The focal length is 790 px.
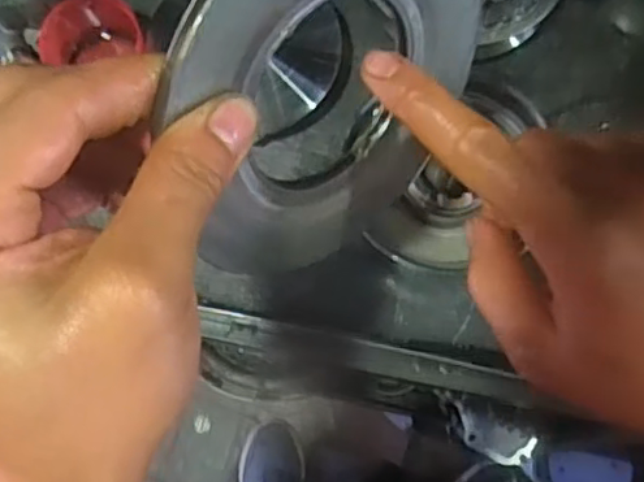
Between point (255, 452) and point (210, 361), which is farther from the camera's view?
point (255, 452)

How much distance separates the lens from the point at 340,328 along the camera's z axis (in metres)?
0.516

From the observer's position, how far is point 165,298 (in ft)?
0.593

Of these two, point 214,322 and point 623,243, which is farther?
point 214,322

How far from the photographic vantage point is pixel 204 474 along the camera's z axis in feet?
4.301

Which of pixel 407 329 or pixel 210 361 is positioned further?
pixel 210 361

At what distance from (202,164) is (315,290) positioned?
1.044 ft

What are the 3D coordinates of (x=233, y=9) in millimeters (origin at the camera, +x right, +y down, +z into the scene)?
(-23, -59, 200)

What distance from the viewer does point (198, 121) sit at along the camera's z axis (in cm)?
20.4

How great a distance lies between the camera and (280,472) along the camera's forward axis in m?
1.245

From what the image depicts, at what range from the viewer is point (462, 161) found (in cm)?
24.9

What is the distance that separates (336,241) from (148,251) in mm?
114

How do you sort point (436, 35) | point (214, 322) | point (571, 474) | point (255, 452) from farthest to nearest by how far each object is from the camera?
point (255, 452) > point (571, 474) > point (214, 322) > point (436, 35)

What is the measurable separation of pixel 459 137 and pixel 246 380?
657 millimetres

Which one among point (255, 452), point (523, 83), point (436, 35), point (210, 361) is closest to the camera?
point (436, 35)

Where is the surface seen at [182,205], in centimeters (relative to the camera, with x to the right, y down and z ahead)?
(-3.4, -0.9, 19.2)

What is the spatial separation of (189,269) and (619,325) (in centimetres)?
13.3

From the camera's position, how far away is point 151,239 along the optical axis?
182 millimetres

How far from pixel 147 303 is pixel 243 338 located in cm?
34.1

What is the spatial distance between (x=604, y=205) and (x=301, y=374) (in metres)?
0.645

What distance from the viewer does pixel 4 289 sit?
0.169m

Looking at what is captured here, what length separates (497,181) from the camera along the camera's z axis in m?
0.246

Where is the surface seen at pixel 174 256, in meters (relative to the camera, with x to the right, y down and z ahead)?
(-0.035, 0.004, 0.184)
